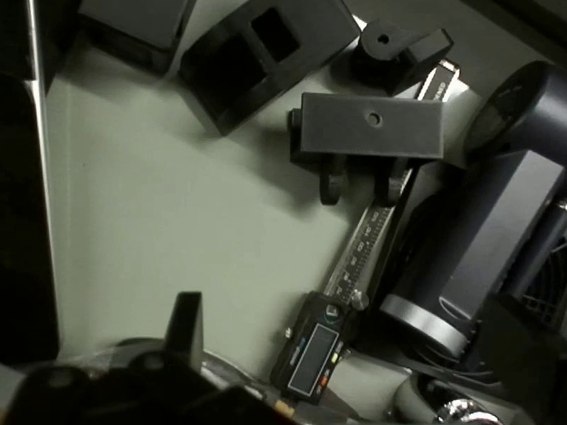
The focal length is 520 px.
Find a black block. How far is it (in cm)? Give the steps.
Location: (289, 30)
Edges: (239, 8), (294, 84)
Apparent span = √((294 − 239)² + (84 − 8)²) = 94 px
Physical span ≈ 4.5 cm
Depth = focal length × physical span ÷ apparent span = 520 × 4.5 ÷ 94 = 24.9 cm
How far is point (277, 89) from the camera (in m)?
0.258
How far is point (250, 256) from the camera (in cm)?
30.6
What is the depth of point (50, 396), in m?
0.102
